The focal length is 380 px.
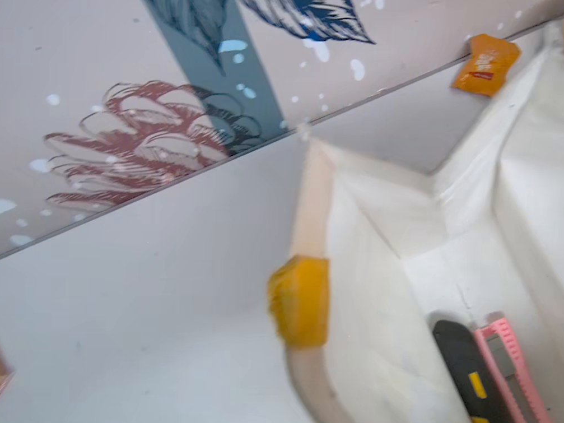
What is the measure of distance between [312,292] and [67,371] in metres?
0.365

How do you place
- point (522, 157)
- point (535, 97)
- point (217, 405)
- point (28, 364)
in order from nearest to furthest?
point (535, 97) < point (522, 157) < point (217, 405) < point (28, 364)

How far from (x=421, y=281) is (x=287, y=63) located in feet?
0.966

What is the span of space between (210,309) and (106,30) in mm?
275

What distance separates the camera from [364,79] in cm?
51.6

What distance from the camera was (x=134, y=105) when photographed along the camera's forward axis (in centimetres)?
47.7

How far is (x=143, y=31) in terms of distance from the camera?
1.407 ft

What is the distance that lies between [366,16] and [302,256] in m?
0.390

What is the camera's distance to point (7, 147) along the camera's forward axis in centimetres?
47.1

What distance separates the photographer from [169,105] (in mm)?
486

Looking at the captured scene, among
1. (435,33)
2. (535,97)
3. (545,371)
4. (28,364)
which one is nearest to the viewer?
(535,97)

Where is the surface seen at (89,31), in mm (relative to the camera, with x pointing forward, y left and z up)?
(418, 177, 158)

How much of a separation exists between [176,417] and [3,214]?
328 millimetres

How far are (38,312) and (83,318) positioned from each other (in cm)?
5.9

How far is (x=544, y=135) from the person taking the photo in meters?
0.187

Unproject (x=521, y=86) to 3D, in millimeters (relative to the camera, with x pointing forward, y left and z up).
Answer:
(163, -111, 55)

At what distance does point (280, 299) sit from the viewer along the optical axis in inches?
6.38

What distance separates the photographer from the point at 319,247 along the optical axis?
183 millimetres

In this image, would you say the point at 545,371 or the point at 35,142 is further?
the point at 35,142

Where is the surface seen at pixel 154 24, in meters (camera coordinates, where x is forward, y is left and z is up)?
(0.427, 0.121, 0.172)

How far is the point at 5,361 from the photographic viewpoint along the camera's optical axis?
45.3cm

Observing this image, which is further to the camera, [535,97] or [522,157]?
[522,157]
